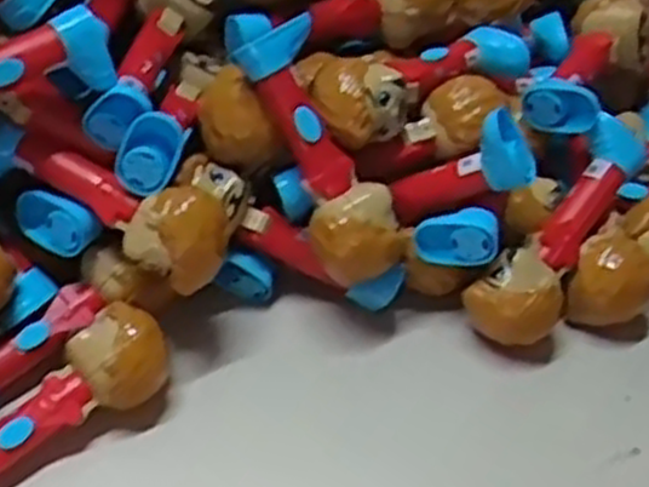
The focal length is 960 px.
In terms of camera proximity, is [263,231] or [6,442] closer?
[6,442]

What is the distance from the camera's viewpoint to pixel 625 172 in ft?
1.688

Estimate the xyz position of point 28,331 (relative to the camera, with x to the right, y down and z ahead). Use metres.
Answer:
(-0.135, 0.040, 0.429)

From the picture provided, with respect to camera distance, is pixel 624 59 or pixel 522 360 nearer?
pixel 522 360

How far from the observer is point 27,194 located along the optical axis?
0.435m

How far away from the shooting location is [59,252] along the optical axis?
441 millimetres

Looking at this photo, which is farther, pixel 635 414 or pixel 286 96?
pixel 635 414

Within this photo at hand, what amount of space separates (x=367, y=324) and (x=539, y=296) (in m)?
0.088

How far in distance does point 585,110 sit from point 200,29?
0.653 ft

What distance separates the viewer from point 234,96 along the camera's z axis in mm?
454

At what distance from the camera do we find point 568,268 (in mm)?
495

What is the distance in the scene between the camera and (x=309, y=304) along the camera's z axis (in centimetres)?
49.5

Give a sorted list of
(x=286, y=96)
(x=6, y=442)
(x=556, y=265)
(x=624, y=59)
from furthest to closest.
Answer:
(x=624, y=59)
(x=556, y=265)
(x=286, y=96)
(x=6, y=442)

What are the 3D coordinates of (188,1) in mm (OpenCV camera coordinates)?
(-68, -120, 475)

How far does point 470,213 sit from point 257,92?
0.382ft

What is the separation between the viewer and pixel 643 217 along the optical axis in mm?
511

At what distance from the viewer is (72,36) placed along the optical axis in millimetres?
409

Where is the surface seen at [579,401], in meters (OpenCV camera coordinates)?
(0.129, 0.080, 0.500)

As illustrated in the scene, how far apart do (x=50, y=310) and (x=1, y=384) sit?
1.58 inches

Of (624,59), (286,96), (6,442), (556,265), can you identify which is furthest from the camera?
(624,59)

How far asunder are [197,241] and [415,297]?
0.138m

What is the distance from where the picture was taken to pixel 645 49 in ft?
1.887

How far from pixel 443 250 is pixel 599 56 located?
0.167 meters
